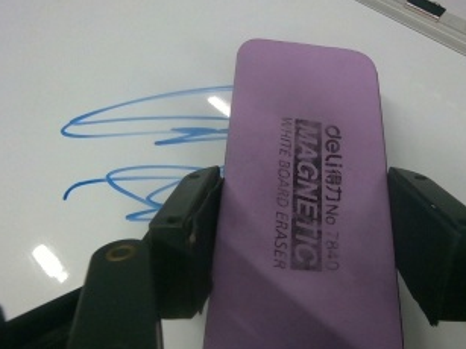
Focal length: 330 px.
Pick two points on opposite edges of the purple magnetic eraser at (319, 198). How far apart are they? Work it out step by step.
Physical size ≈ 4.4 cm
Edge pixels: (222, 198), (386, 198)
Apparent size = 386 − 222 = 164 px
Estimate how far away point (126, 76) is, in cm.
15.5
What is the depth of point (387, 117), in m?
0.140
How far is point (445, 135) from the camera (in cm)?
13.6
